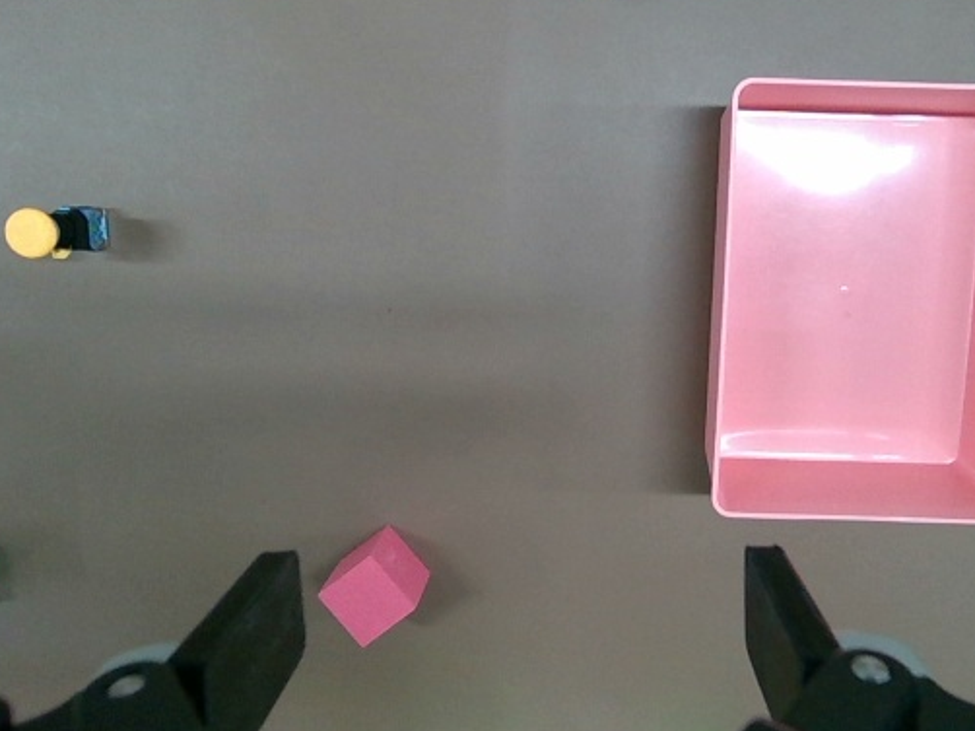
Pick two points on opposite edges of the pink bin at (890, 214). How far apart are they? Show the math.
Real size ≈ 32.6 cm
Opposite edges: (880, 519), (901, 84)
Size in pixels = √((901 - 880)² + (519 - 84)²) = 436 px
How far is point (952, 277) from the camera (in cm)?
63.3
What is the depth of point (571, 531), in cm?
67.3
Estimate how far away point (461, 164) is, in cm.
63.4
